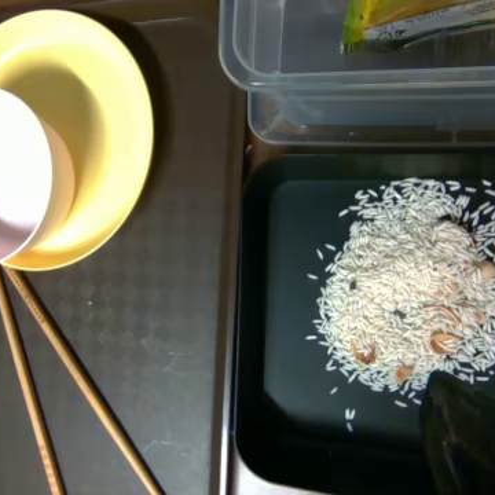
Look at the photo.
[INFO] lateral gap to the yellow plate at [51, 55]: Left 10.9 cm
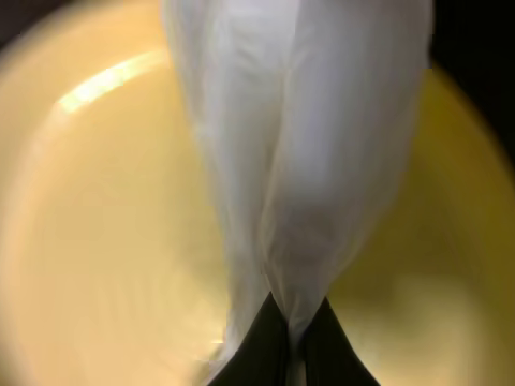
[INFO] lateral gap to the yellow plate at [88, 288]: Left 7.1 cm
